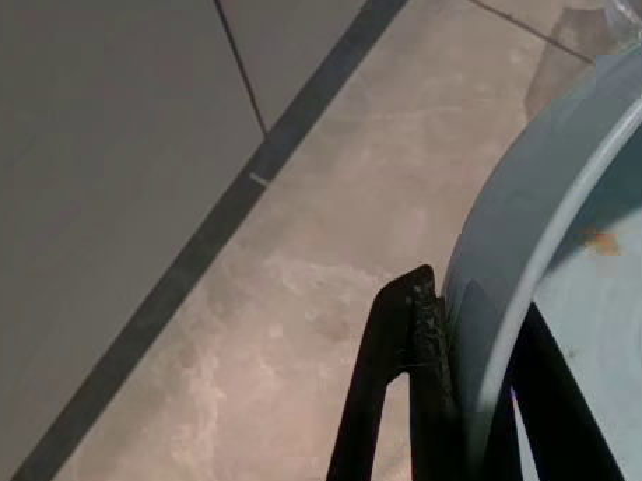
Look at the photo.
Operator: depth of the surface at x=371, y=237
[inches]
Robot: about 29.4 inches
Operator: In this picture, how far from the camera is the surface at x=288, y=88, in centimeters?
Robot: about 67.2 centimeters
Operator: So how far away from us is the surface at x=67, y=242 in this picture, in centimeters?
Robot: about 52.0 centimeters
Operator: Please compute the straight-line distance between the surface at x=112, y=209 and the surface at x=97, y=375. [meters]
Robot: about 0.225 meters
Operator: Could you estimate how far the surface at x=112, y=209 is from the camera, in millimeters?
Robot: about 544 millimeters
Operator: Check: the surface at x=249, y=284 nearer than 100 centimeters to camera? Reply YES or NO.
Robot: YES
